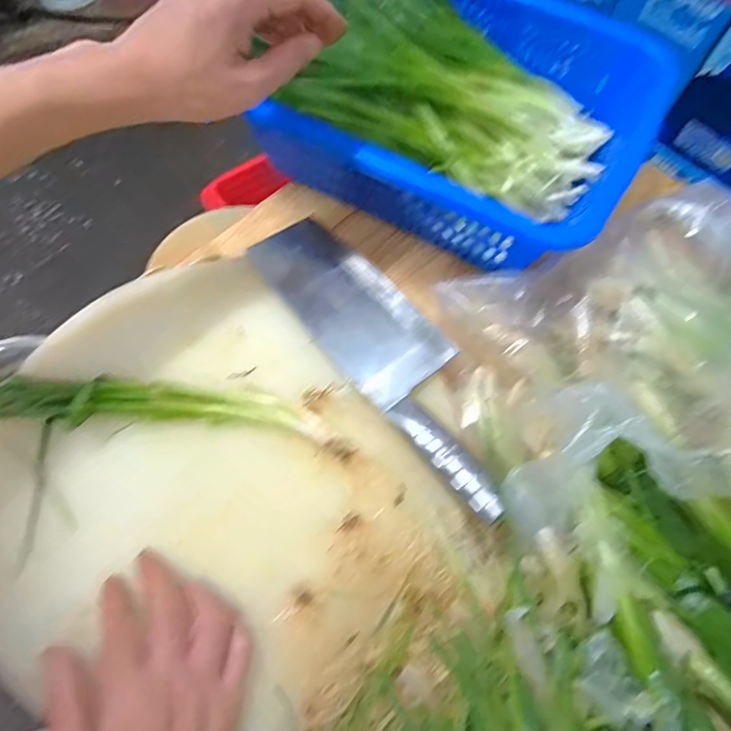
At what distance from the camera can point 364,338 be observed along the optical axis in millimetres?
423

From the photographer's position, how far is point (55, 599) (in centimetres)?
32.5

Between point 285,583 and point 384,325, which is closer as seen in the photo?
point 285,583

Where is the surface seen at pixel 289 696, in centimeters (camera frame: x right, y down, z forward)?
(-4.8, 20.8, 30.7)

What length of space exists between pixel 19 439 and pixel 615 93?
64.0 cm

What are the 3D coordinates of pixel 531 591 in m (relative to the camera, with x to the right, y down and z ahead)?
(0.115, 0.156, 0.339)

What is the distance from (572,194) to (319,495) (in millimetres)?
354

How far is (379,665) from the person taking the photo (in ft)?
1.00

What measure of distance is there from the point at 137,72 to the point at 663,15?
115.7 cm

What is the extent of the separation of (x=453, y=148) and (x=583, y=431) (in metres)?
0.27

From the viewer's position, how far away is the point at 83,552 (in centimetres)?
33.9

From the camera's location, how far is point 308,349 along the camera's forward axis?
0.42 m

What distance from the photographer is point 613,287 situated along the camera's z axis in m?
0.41

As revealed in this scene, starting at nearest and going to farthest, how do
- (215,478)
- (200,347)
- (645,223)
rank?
1. (215,478)
2. (200,347)
3. (645,223)

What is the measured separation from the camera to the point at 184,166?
1.53 m

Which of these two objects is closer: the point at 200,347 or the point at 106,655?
the point at 106,655

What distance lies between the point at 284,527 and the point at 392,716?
0.441 ft

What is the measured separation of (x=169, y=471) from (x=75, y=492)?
65mm

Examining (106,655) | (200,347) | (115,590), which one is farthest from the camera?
(200,347)

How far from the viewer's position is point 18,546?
1.122 feet

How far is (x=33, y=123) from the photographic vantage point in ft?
0.91

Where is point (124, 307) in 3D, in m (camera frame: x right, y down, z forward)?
(-0.204, -0.049, 0.415)

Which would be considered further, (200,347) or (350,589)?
(200,347)
